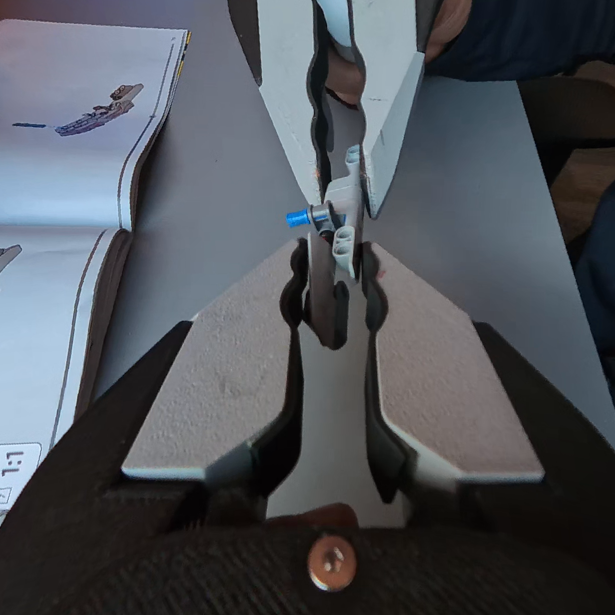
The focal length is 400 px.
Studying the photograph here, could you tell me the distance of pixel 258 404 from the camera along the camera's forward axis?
77 millimetres

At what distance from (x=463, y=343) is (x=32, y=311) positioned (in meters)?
0.166

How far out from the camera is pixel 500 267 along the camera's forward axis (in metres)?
0.208

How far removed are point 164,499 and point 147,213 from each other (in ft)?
0.602

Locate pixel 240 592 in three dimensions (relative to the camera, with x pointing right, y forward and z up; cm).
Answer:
(-0.8, 5.0, -3.3)

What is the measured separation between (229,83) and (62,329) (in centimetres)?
19.7

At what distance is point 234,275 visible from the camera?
201 millimetres

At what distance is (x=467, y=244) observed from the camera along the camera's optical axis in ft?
0.703

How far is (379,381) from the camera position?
80 mm

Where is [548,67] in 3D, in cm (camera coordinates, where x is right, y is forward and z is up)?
(19.3, 29.4, 19.3)

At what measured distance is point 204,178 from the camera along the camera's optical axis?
0.755ft

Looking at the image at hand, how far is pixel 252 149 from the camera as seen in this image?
0.242 meters

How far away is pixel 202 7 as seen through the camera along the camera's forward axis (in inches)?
12.34

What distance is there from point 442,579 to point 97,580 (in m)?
0.041

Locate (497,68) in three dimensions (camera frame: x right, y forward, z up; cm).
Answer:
(14.6, 28.5, 18.3)

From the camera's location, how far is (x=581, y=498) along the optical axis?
0.059 m
